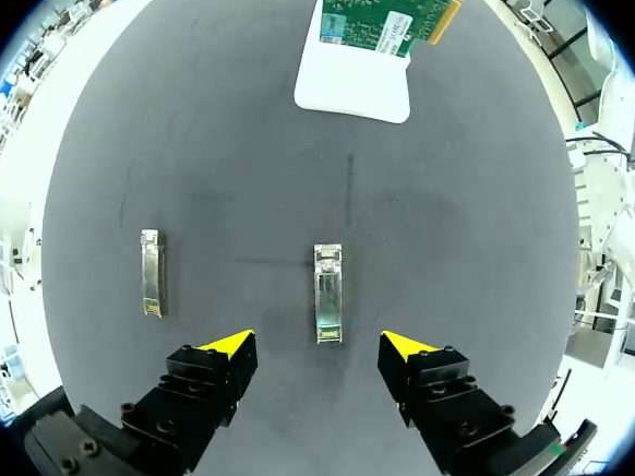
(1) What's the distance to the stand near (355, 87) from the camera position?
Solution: 13.5 cm
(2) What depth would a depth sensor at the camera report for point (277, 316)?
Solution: 12.8 cm
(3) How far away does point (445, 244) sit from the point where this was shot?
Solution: 13.6 cm
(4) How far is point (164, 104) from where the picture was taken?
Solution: 13.4 cm
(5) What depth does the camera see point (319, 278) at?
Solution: 12.5 cm
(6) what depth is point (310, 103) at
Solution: 13.5 cm
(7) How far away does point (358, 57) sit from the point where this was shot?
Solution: 13.9 cm
